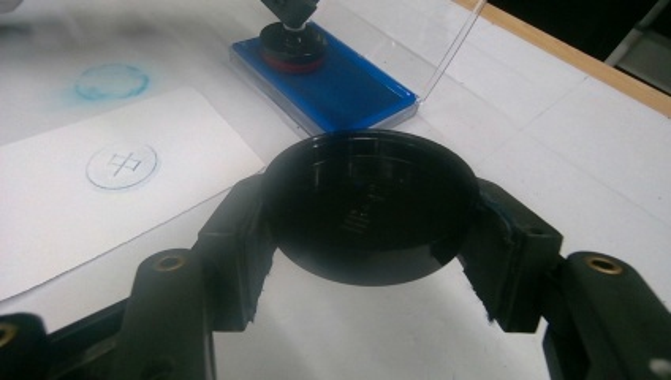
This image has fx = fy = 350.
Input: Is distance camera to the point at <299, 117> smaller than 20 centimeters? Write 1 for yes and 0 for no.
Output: 0
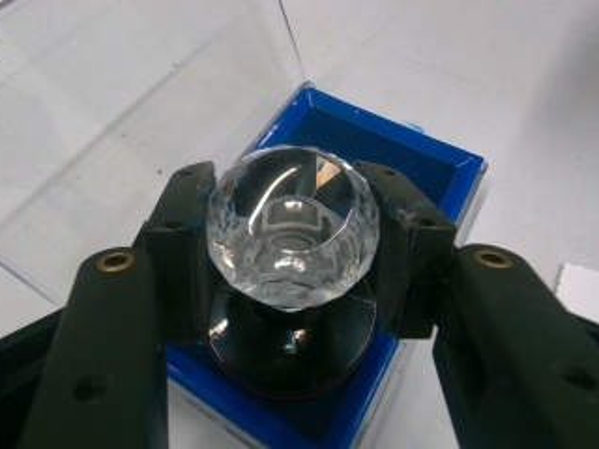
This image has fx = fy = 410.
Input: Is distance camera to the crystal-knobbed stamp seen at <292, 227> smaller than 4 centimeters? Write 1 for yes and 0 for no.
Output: 0
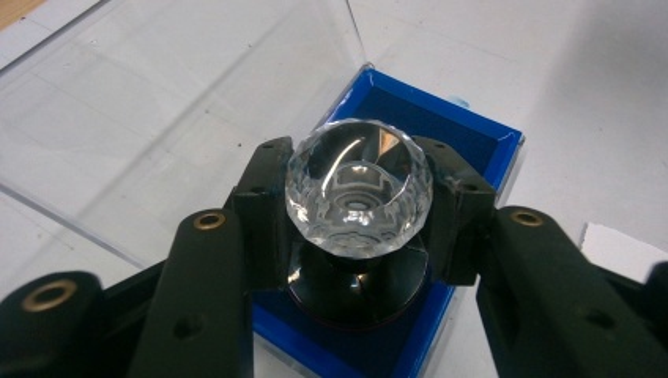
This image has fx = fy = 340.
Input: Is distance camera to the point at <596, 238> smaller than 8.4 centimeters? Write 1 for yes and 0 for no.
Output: 0
